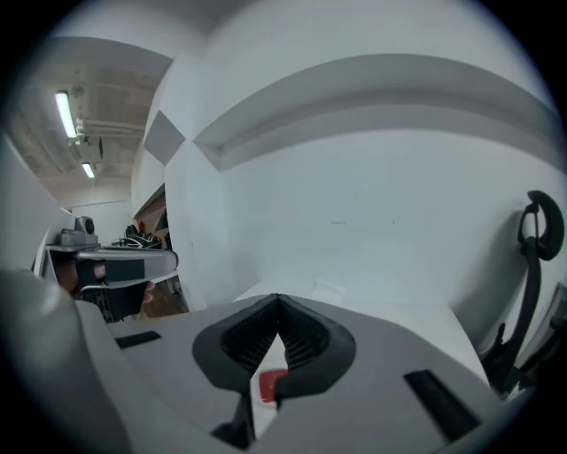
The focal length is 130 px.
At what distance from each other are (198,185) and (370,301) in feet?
2.848

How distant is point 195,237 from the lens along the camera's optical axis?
562mm

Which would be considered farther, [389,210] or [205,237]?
[205,237]

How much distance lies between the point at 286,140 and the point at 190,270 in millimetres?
777

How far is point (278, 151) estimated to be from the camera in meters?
0.473

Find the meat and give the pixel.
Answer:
[267,386]

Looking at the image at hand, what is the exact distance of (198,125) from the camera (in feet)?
1.516

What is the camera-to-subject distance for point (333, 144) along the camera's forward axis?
14.85 inches

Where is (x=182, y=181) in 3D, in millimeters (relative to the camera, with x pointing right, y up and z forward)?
(-475, 220, 533)

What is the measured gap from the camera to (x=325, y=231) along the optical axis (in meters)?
0.438

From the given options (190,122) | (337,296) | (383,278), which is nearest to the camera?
(383,278)

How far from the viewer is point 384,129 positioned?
293 mm

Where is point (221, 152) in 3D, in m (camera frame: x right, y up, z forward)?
(-0.326, 0.400, 0.627)

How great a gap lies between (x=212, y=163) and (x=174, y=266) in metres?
0.662

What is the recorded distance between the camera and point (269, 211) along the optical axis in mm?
534

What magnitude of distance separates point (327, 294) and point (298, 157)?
513mm

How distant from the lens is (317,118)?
38.0cm

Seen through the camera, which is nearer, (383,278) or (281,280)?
(383,278)
